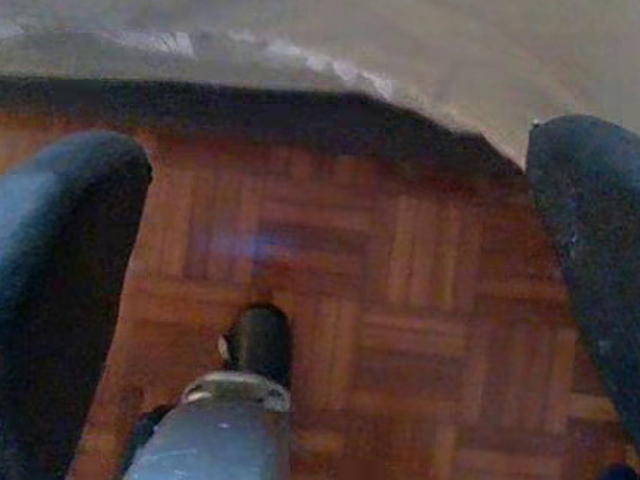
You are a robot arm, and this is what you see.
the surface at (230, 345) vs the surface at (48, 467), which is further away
the surface at (230, 345)
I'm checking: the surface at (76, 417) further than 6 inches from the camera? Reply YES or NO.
NO
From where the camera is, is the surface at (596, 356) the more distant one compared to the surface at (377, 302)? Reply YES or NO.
NO
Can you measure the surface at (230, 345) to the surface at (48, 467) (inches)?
25.9 inches
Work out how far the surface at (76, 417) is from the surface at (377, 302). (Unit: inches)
25.2 inches
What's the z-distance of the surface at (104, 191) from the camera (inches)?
3.2 inches
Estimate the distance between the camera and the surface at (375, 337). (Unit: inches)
28.0 inches
